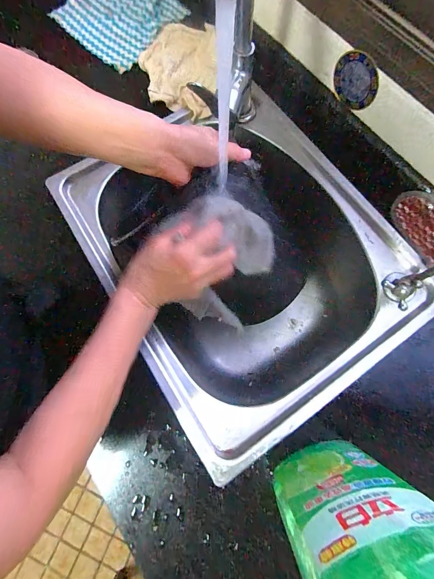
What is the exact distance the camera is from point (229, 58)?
0.714ft

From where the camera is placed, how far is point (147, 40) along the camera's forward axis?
20.17 inches

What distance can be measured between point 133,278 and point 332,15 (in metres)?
0.439

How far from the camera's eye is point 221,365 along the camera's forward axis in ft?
1.795

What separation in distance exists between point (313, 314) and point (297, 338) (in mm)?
58

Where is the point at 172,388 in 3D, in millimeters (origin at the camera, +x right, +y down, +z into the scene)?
(-57, 125, 381)

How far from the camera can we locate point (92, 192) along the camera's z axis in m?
0.448

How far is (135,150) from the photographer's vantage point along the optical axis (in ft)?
0.878

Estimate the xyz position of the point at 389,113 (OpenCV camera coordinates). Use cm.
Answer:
(23.8, -24.4, 37.3)

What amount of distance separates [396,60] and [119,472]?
2.000ft

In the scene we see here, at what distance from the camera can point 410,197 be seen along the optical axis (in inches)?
15.58

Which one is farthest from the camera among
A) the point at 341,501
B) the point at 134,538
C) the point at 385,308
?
the point at 385,308

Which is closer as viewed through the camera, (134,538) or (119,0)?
(134,538)

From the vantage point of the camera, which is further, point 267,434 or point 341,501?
point 267,434

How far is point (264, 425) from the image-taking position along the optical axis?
1.205 feet

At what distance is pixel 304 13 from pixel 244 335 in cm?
53.3

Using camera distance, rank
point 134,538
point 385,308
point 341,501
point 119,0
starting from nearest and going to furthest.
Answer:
point 341,501 → point 134,538 → point 385,308 → point 119,0

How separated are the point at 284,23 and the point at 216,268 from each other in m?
0.418

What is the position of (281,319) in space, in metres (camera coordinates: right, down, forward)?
(0.130, 0.058, 0.578)

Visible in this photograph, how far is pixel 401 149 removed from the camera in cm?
38.5

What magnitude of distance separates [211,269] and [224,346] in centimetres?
29.0

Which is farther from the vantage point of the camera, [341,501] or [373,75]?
[373,75]

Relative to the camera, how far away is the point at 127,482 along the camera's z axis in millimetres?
368
